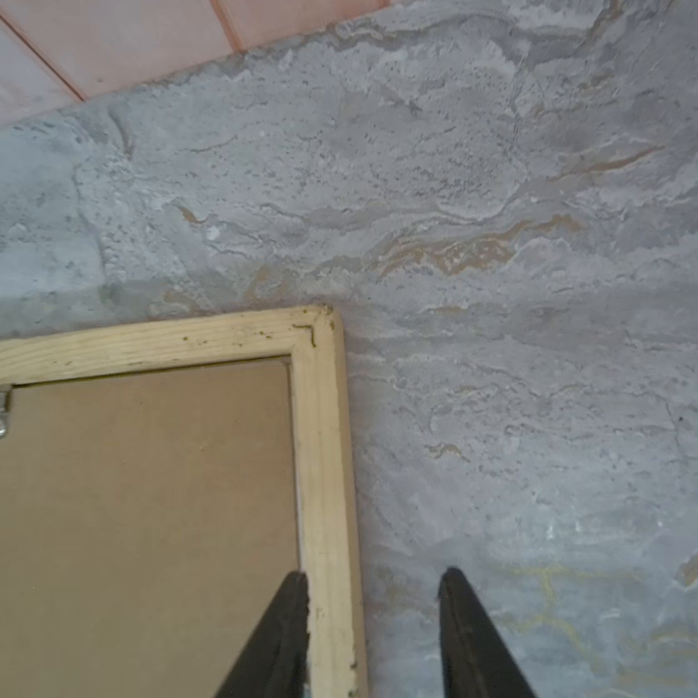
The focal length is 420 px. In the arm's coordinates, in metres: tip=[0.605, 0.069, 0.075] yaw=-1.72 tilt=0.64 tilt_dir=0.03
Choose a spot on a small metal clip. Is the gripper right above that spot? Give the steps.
Small metal clip: at (1, 393)
Going straight down, the gripper lands at: (390, 533)
Error right in the image ≈ -0.153 m
Error up in the image ≈ 0.049 m
Image right, in the arm's axes = (cos(yaw), sin(yaw)) = (cos(-1.72), sin(-1.72)) = (-0.149, -0.989)
Image up, in the arm's axes = (-sin(yaw), cos(yaw)) = (0.989, -0.149)
Move = error right × image right + error up × image up = -0.153 × (-0.149, -0.989) + 0.049 × (0.989, -0.149) = (0.071, 0.144) m
Target = tip + move = (0.605, 0.069) + (0.071, 0.144) = (0.676, 0.213) m
Distance to move = √(0.071² + 0.144²) = 0.161 m
Lined up (within 0.02 m)? 0.161 ≥ 0.02, so no
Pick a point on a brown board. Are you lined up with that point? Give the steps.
Brown board: at (39, 582)
Going straight down, the gripper lands at: (390, 533)
Error right in the image ≈ -0.131 m
Error up in the image ≈ -0.018 m
Image right, in the arm's axes = (cos(yaw), sin(yaw)) = (cos(-1.72), sin(-1.72)) = (-0.149, -0.989)
Image up, in the arm's axes = (-sin(yaw), cos(yaw)) = (0.989, -0.149)
Move = error right × image right + error up × image up = -0.131 × (-0.149, -0.989) + (-0.018) × (0.989, -0.149) = (0.002, 0.132) m
Target = tip + move = (0.605, 0.069) + (0.002, 0.132) = (0.607, 0.201) m
Distance to move = √(0.002² + 0.132²) = 0.132 m
Lined up (within 0.02 m)? 0.132 ≥ 0.02, so no
